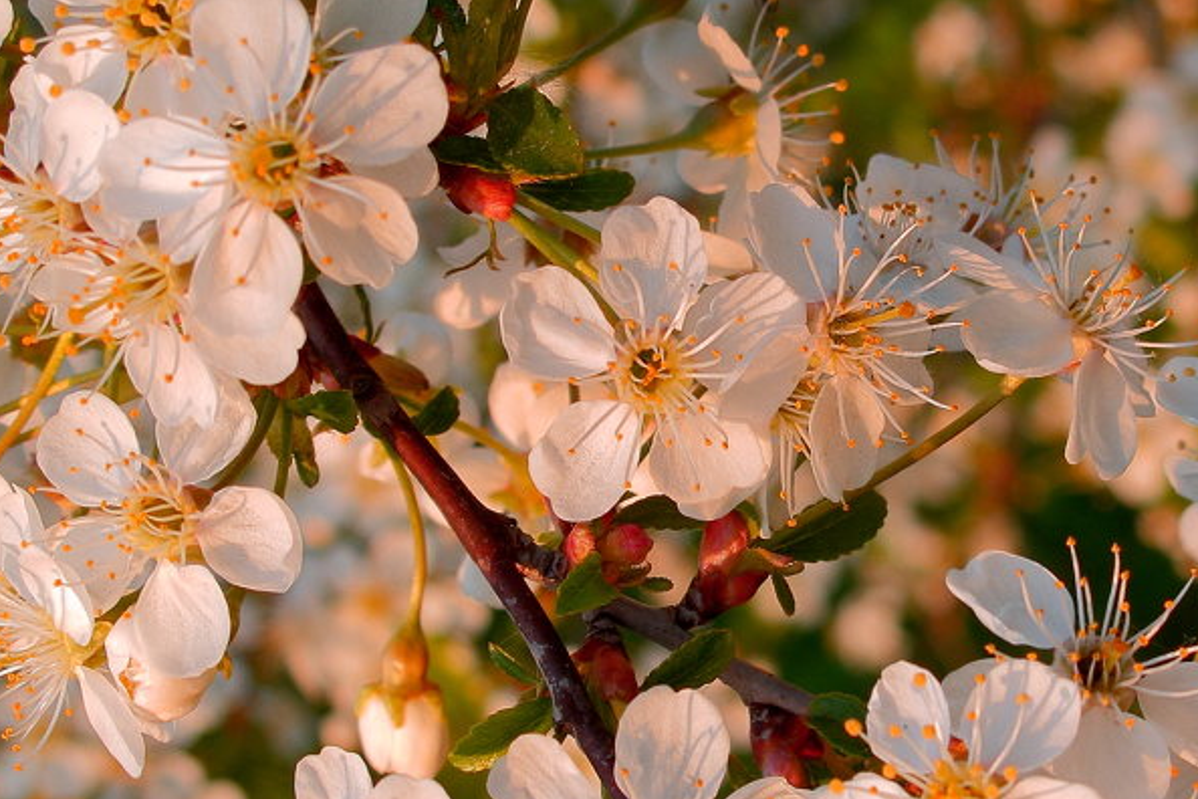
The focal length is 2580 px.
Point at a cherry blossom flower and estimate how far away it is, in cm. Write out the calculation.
Pixel: (279, 162)
Endpoints: (194, 325), (370, 49)
Size in the image = √((370 - 194)² + (325 - 49)²) = 327 px
Actual size ≈ 2.8 cm
Depth = focal length × actual size / size in the image = 2580 × 2.8 / 327 = 22.1 cm
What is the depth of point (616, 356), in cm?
23.8
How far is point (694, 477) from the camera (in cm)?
23.6
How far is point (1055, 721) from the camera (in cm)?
21.9
